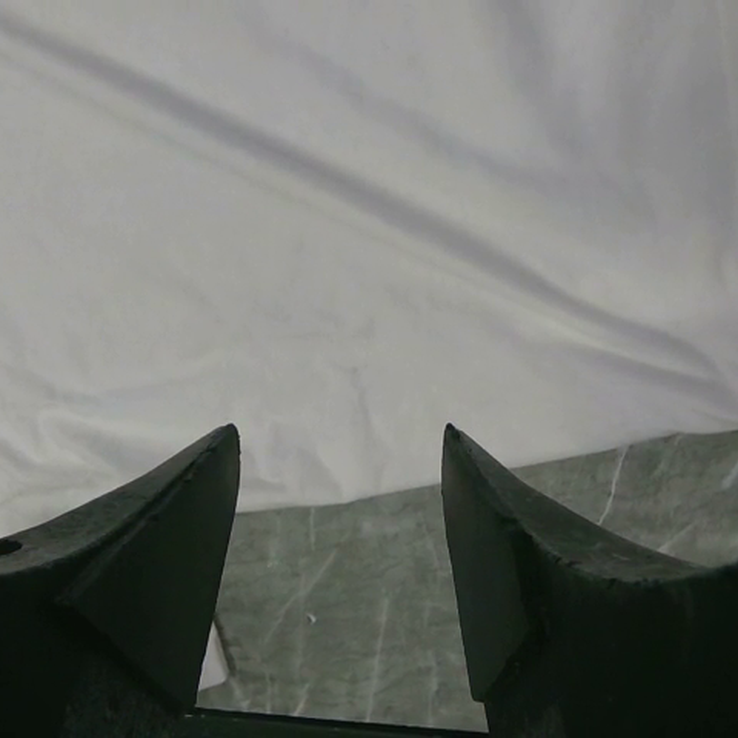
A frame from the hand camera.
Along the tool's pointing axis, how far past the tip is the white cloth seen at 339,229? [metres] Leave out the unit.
0.168
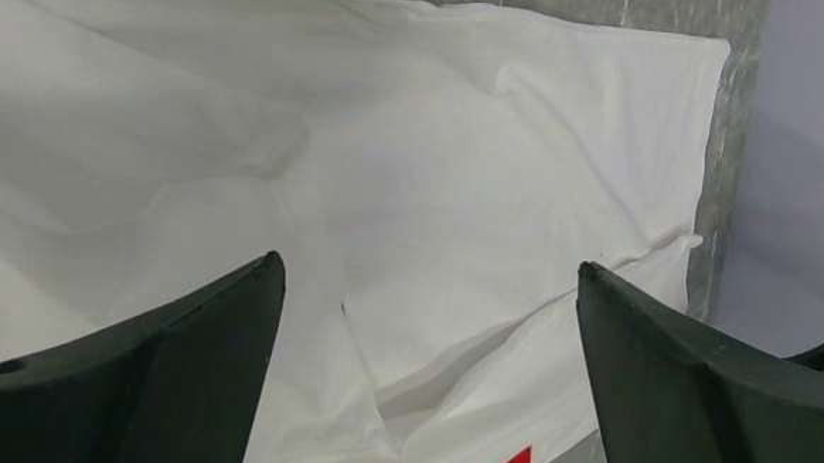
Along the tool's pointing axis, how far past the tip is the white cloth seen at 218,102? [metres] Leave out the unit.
0.076
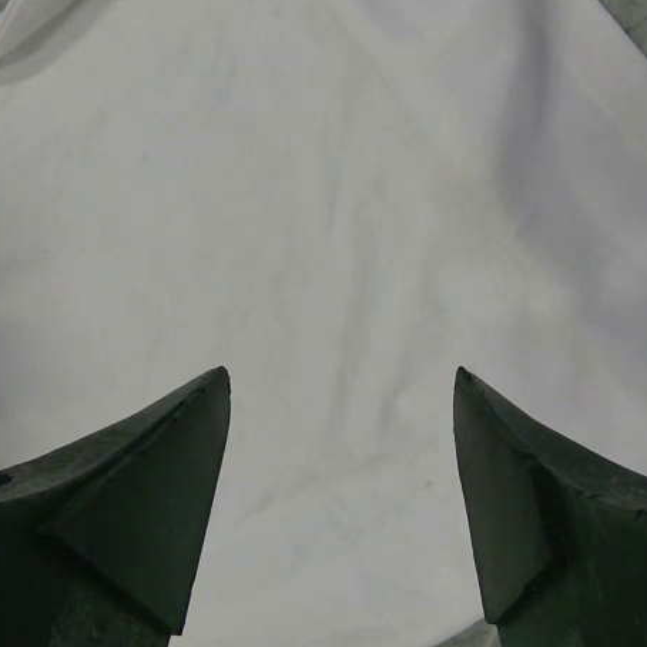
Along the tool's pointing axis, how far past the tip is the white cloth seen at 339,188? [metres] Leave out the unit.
0.150
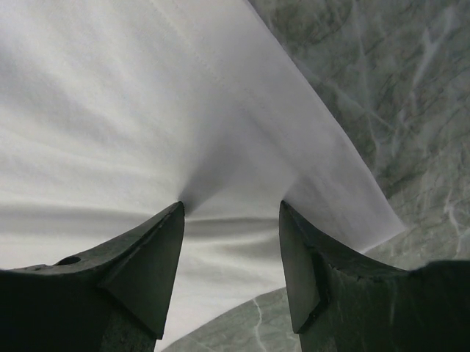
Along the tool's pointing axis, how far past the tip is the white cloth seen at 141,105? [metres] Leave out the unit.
0.021
